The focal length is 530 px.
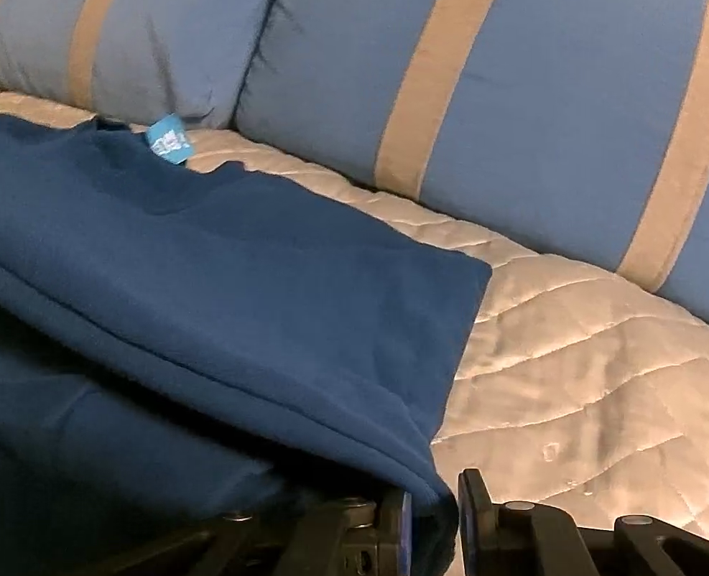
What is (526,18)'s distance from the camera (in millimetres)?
374

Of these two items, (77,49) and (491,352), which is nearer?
(491,352)

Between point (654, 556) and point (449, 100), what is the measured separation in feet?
1.281

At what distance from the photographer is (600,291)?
0.333m

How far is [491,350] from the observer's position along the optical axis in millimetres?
287

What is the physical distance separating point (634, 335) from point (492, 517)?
25.6 cm

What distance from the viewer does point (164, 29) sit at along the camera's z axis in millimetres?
463

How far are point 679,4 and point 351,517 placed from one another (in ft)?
1.472

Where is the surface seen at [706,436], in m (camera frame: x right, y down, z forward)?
(0.193, 0.079, 0.244)

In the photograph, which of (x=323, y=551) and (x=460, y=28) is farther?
(x=460, y=28)

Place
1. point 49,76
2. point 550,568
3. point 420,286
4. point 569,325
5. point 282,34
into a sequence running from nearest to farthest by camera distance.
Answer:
point 550,568
point 420,286
point 569,325
point 282,34
point 49,76

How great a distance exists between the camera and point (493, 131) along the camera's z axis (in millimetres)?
398

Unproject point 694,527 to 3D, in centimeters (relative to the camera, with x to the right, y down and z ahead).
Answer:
(15.0, 10.5, 18.8)

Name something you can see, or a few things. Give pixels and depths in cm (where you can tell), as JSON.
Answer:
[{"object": "dark blue shirt", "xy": [155, 282]}, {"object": "grey quilted bed cover", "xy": [622, 390], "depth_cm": 26.4}]

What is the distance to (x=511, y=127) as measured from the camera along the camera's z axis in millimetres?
393

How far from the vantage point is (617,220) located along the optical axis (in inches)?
14.95

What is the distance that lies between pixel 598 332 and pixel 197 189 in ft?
0.905

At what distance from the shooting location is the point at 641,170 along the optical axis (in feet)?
1.196
